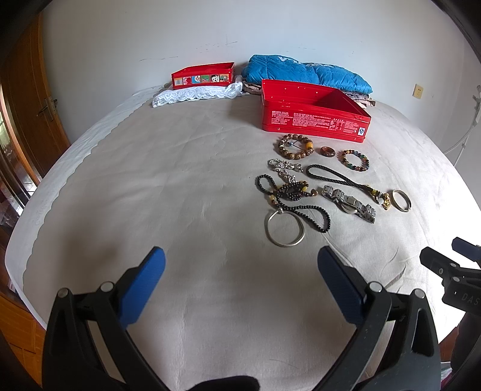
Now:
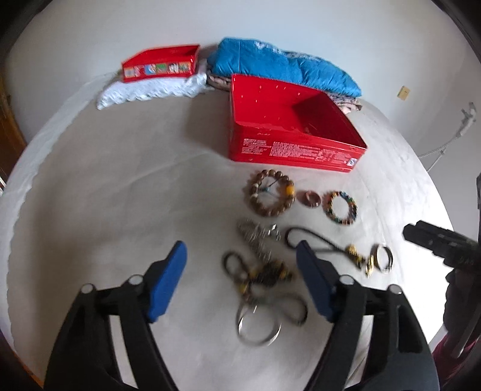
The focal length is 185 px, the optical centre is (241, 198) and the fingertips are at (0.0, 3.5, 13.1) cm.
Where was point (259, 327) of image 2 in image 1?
[286, 229]
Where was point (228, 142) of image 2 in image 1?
[262, 119]
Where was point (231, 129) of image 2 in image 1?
[263, 109]
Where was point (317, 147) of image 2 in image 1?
[328, 117]
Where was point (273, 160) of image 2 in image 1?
[296, 129]
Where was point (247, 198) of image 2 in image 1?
[276, 149]
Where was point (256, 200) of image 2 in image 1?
[283, 148]
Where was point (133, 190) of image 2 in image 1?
[188, 145]
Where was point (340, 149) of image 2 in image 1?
[348, 118]
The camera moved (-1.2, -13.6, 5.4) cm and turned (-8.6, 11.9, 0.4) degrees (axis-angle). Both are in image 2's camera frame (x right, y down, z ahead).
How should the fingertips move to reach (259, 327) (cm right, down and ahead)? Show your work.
Match in image 1: (286, 229)
Lens distortion: too large to triangulate
Depth by eye ≈ 16.3 cm
Right of the camera ≈ 1.9 cm
Down from the camera ≈ 13.9 cm
Offset = (right, down, depth) - fingertips = (1.9, 13.9, 16.3) - (0.0, 3.5, 13.1) = (1.9, 10.4, 3.2) cm
Would the fingertips close on that exact spot? no
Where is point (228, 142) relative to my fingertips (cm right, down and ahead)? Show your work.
Match in image 1: (262, 119)
Lens distortion: too large to triangulate
Depth by eye ≈ 29.7 cm
Right of the camera ≈ -2.1 cm
Down from the camera ≈ -9.2 cm
Offset = (right, down, depth) - fingertips = (-2.1, -9.2, 29.7) - (0.0, 3.5, 13.1) = (-2.1, -12.7, 16.6) cm
Would the fingertips close on that exact spot? no
